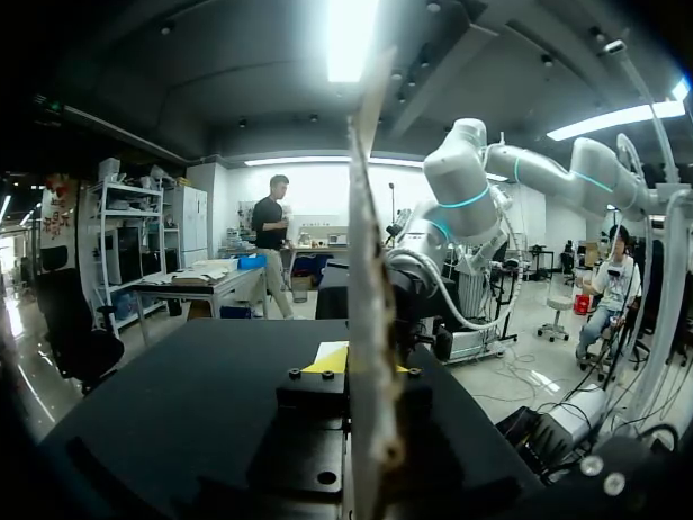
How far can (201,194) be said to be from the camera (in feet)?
11.345

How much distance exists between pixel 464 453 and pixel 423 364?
240mm

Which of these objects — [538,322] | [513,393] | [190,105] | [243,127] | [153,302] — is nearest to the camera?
[513,393]

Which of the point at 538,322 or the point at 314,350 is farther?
the point at 538,322

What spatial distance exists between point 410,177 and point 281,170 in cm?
265.7

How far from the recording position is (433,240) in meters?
0.407

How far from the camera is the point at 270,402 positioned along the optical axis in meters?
0.316

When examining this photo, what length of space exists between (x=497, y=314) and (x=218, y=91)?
455.0 cm

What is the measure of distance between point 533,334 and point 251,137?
538.6 centimetres

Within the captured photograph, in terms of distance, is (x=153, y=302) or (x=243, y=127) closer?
(x=153, y=302)

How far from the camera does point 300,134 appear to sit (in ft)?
13.144

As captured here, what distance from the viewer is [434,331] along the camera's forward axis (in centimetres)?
160.3

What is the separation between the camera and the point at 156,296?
3.716 ft

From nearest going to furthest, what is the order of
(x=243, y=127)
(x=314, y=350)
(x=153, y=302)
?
(x=314, y=350), (x=153, y=302), (x=243, y=127)

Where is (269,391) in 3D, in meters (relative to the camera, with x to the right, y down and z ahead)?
(-0.134, 0.224, 0.347)

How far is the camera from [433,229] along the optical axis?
419mm

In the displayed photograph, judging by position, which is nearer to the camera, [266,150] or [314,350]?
[314,350]

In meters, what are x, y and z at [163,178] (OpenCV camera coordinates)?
(-2.626, -1.185, 2.493)

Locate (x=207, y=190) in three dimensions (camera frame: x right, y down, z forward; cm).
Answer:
(-257.9, -129.4, 371.7)

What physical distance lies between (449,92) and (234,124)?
387.8 centimetres

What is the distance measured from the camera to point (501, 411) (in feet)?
3.133

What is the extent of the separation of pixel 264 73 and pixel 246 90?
20.49 inches

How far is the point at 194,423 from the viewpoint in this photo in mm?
230
